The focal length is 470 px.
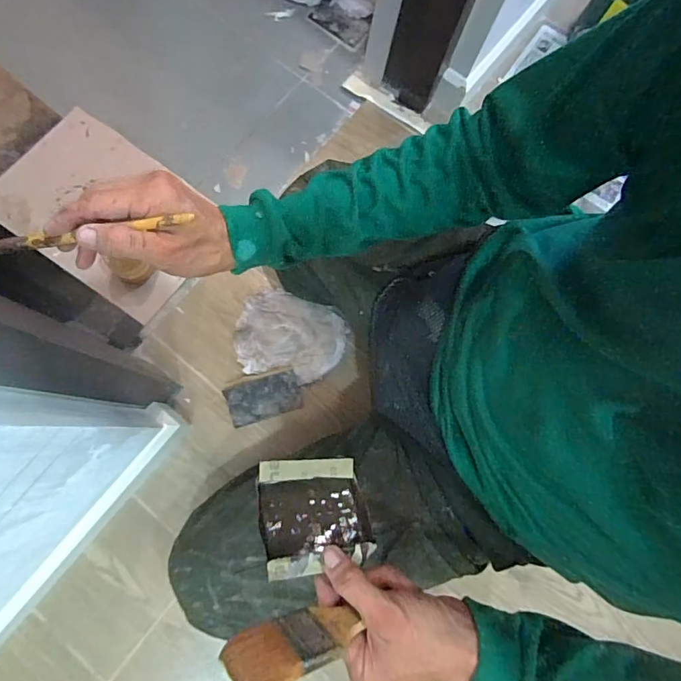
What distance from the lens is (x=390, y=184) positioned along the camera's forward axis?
376 millimetres

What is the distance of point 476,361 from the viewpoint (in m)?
0.449

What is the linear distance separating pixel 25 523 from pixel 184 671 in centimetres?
38.5

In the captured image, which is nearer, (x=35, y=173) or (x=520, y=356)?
(x=520, y=356)

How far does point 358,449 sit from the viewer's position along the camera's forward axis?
0.551 meters

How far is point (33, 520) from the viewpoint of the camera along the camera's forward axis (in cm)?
47.0

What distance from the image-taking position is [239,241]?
14.05 inches

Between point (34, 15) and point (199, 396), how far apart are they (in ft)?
2.852

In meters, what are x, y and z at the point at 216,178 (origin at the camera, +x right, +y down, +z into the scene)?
(-0.237, -0.309, 0.851)

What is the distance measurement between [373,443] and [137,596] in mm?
451

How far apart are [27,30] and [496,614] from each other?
122.8 cm

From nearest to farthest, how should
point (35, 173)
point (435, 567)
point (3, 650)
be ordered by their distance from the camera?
point (435, 567) → point (3, 650) → point (35, 173)

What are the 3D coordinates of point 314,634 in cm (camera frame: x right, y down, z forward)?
(-2.0, 20.0, 33.8)

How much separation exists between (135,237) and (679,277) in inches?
14.36

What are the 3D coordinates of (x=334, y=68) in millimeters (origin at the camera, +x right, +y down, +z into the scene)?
(-13, -561, 921)

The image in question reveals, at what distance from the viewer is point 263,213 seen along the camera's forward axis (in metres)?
0.366

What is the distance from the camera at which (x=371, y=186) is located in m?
0.373

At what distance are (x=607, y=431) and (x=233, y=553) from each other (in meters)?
0.393

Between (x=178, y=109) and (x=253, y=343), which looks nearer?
(x=253, y=343)

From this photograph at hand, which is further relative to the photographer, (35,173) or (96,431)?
(35,173)

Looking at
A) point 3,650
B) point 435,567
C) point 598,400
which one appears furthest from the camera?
point 3,650

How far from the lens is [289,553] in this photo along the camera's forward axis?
1.274 ft

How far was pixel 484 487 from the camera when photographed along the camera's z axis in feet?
1.470
